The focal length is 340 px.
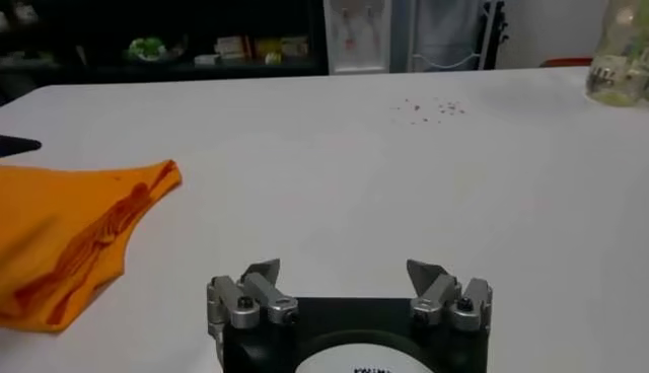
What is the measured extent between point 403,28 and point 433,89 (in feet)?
4.502

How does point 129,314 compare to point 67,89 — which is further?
point 67,89

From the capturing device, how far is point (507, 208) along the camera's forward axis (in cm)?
35.0

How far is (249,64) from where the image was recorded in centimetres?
180.1

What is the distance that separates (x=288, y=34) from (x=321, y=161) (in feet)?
5.395

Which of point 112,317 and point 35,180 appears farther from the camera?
point 35,180

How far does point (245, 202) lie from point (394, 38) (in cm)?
168.3

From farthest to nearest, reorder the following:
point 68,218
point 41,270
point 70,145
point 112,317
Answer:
point 70,145 > point 68,218 > point 41,270 > point 112,317

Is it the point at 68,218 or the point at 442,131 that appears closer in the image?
the point at 68,218

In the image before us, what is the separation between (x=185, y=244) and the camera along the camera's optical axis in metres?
0.350

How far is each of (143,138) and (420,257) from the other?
1.566 ft

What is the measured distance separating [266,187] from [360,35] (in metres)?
1.326

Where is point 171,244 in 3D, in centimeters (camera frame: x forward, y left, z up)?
(35.2, 16.5, -5.8)

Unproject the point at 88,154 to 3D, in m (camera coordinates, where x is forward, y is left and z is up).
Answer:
(0.521, 0.375, 0.056)

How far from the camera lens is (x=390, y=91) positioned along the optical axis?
1.964ft

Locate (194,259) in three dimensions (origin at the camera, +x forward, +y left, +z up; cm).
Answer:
(33.3, 13.3, -7.0)

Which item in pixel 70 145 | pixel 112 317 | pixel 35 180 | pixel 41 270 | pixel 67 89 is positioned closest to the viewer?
pixel 112 317

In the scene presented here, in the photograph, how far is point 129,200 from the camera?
0.396m

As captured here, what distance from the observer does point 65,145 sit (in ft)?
1.815

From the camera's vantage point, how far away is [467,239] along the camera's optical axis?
0.322 m

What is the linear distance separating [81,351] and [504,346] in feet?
1.077

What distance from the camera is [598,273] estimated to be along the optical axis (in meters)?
0.281

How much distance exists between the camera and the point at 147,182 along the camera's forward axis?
430 millimetres
